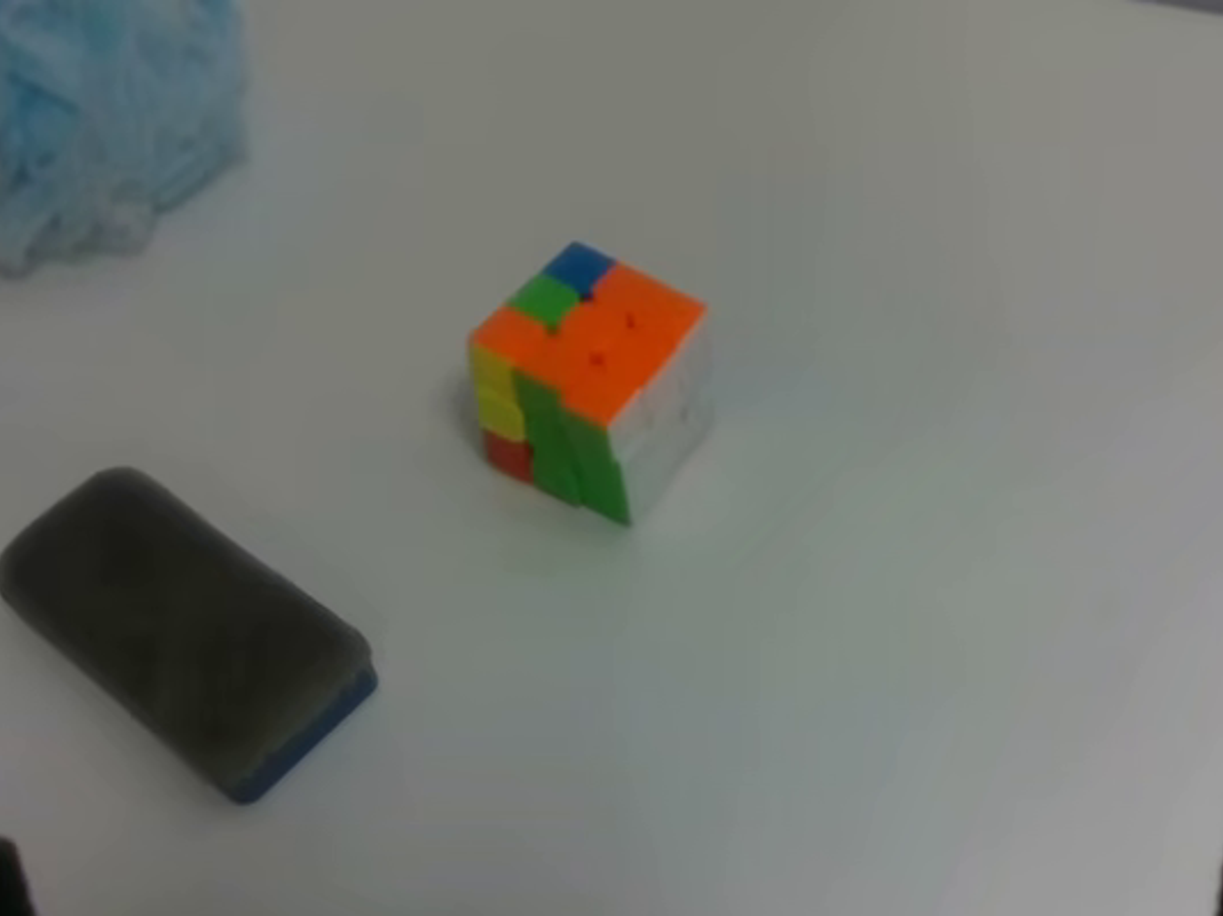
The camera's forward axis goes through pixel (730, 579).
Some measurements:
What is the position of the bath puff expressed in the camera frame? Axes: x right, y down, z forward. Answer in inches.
[-8.6, -6.3, 19.5]

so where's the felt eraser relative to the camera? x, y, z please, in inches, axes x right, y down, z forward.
[-6.3, 0.6, 16.3]

